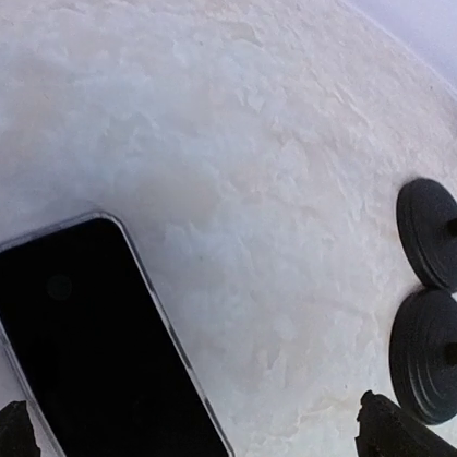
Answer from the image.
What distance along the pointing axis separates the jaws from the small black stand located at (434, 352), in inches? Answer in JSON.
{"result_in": 5}
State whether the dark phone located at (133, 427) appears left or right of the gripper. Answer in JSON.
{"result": "left"}
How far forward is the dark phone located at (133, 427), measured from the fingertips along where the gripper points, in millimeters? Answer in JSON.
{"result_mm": 46}
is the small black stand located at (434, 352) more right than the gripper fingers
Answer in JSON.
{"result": true}
